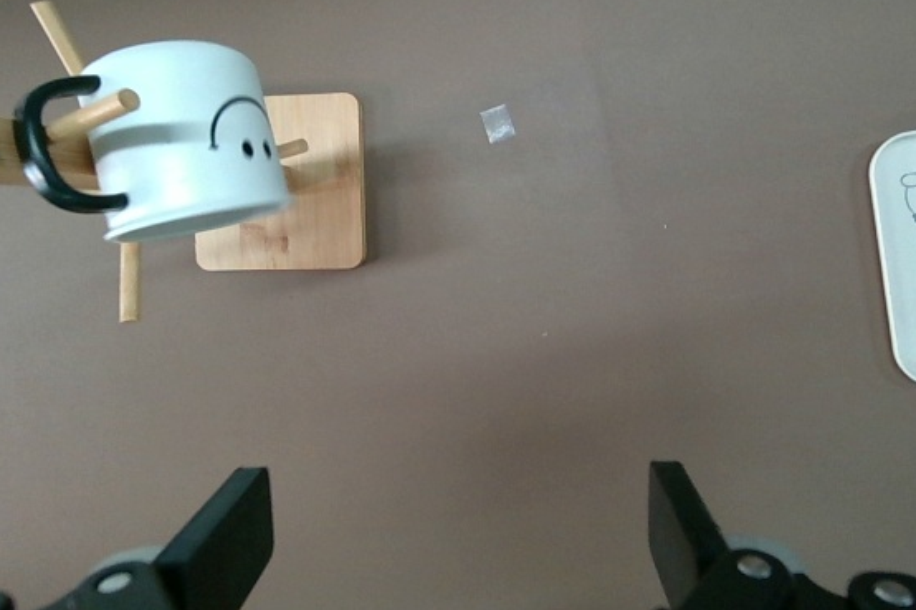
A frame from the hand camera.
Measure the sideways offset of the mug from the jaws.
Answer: 14.5 centimeters to the left.
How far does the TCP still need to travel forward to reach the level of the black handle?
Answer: 12.4 centimeters.
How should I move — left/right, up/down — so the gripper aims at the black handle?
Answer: 19.8 centimeters to the left; 9.7 centimeters up.
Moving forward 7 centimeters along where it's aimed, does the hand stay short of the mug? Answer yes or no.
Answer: Yes.
